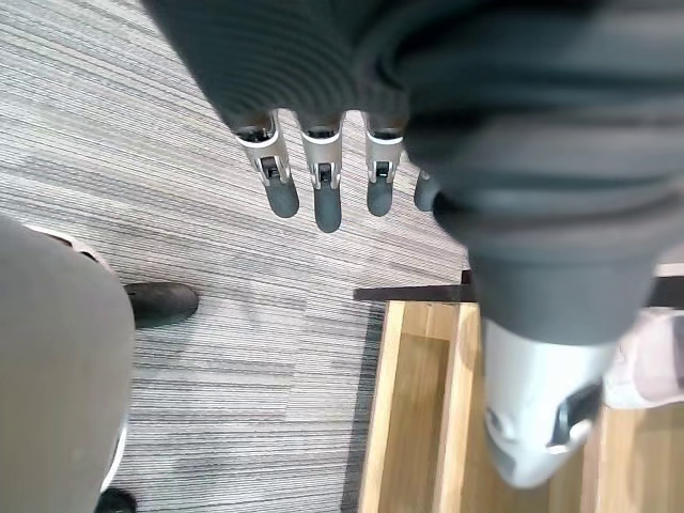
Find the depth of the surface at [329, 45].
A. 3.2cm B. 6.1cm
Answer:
B
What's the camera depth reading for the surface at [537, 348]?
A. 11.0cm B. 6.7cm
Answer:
B
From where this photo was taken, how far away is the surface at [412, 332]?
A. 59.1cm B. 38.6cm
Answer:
A
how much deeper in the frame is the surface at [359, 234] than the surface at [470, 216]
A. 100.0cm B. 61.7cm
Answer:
B
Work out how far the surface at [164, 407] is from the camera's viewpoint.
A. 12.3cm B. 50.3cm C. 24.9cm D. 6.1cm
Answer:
B
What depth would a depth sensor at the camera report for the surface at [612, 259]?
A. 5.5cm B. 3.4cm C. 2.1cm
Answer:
A
